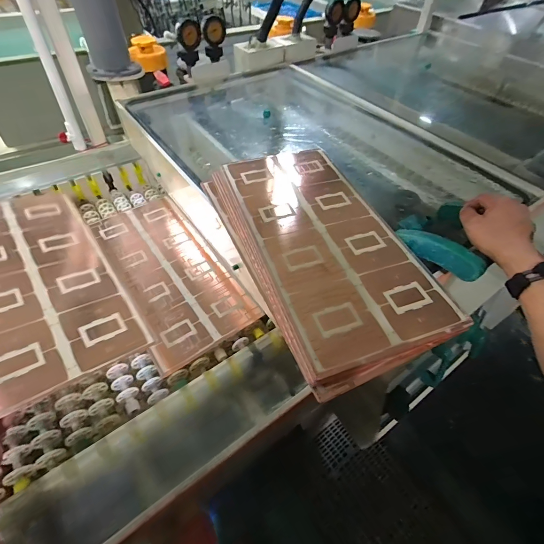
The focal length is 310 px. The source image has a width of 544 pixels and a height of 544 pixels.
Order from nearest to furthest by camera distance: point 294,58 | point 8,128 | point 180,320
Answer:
point 180,320
point 294,58
point 8,128

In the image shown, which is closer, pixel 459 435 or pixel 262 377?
pixel 262 377

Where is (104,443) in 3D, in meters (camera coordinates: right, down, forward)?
(-0.246, 0.253, 0.452)

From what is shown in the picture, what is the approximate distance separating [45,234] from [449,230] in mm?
817

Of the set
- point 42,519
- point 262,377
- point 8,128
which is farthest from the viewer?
point 8,128

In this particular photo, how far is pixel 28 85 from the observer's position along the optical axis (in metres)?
1.716

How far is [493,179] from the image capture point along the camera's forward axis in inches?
29.16

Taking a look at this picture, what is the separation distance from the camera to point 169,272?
2.399ft

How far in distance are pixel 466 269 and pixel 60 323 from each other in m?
0.646

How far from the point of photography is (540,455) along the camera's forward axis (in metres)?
1.225

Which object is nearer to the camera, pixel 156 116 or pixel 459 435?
pixel 156 116

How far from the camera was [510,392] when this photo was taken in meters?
1.269

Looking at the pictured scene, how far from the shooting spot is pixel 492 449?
1.320m

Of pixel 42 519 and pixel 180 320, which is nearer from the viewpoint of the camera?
pixel 42 519

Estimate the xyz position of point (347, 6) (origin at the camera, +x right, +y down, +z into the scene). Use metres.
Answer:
(0.291, -1.025, 1.186)

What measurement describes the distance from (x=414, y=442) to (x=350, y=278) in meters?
1.300

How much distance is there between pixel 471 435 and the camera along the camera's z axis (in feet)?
4.474

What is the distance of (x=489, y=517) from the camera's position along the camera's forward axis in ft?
4.126

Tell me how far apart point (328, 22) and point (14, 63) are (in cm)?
164.3

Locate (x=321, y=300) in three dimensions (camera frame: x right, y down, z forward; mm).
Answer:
(74, 42, 457)

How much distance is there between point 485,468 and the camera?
1.322 meters

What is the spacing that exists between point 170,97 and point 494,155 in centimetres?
97.2
